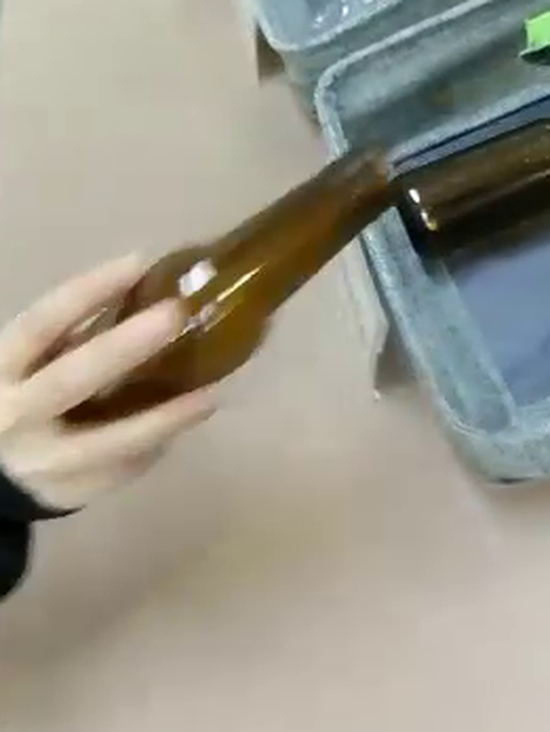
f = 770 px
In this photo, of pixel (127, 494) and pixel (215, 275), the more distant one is pixel (127, 494).
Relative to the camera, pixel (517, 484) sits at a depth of 16 in.
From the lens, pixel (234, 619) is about 17 in away.
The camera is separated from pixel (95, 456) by 12 in.
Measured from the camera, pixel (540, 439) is 13 in away.
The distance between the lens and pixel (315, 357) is 19 in.
